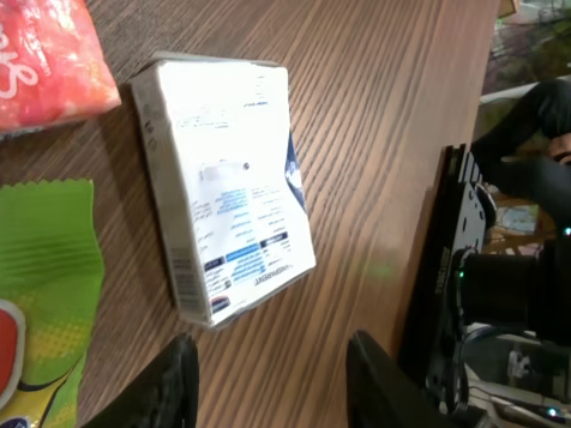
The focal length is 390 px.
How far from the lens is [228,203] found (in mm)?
174

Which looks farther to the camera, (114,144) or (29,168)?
(114,144)

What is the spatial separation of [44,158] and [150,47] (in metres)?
0.068

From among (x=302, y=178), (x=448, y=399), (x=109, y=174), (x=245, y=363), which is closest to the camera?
(x=109, y=174)

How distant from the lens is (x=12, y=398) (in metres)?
0.090

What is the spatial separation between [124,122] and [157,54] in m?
0.037

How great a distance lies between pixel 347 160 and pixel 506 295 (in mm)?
169

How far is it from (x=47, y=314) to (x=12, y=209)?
27 millimetres

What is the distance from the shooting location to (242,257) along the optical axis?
180mm

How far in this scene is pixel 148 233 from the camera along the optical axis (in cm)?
16.7

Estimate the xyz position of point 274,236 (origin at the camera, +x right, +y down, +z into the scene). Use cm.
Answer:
(-0.6, 1.1, 19.5)

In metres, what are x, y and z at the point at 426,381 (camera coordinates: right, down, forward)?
(0.109, 0.130, 0.302)

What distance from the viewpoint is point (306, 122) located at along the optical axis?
9.71 inches

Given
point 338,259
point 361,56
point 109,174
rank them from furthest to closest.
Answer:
point 361,56, point 338,259, point 109,174

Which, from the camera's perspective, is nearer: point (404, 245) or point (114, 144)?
point (114, 144)

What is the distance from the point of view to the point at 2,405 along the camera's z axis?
89 mm

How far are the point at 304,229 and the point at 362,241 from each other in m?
0.092

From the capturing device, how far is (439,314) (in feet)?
1.059

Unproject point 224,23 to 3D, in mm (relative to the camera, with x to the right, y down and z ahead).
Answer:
(-32, -99, 201)

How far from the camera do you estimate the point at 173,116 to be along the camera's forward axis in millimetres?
153

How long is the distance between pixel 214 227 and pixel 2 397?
9.4cm

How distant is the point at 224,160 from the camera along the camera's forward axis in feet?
0.566

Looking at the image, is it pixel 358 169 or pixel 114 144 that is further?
pixel 358 169
